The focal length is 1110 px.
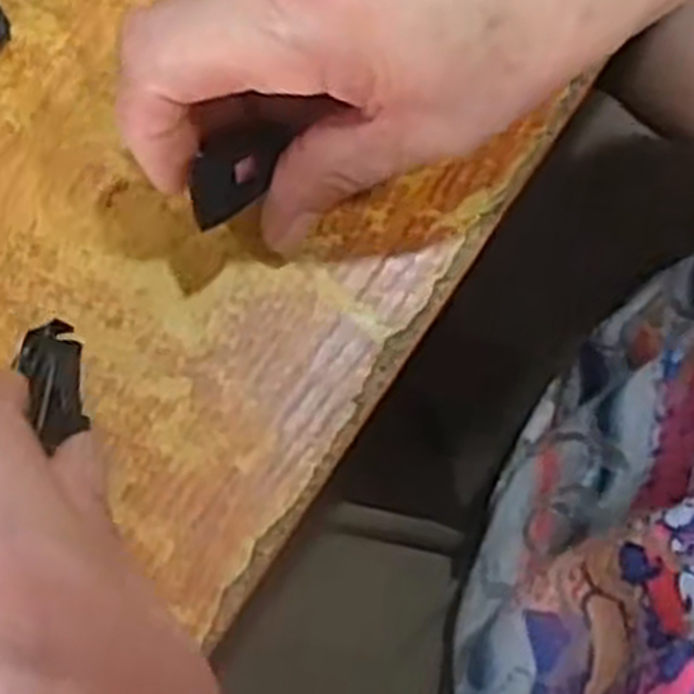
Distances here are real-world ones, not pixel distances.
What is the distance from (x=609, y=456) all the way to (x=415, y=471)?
207 millimetres

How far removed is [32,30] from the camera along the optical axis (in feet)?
1.055

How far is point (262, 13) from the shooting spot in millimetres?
237

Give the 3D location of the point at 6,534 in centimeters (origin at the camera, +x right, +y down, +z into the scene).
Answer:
(-6.6, 3.7, 21.1)

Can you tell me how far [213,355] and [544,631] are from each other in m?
0.134

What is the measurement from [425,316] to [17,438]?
12.5 centimetres

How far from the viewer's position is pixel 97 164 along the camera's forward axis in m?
0.313

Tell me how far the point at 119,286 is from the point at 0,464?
0.093m

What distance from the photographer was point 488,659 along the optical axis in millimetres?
377

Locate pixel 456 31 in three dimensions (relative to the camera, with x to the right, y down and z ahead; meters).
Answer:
(0.023, -0.069, 0.243)

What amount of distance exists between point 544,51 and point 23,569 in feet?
0.520

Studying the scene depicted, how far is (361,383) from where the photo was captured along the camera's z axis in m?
0.301

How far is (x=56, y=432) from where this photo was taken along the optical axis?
0.266 m

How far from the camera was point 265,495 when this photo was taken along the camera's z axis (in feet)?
0.958

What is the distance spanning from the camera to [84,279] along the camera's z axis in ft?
0.994

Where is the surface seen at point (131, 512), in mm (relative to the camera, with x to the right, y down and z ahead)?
(-57, 43, 287)

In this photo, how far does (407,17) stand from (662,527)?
135 mm

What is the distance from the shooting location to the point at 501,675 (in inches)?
14.55
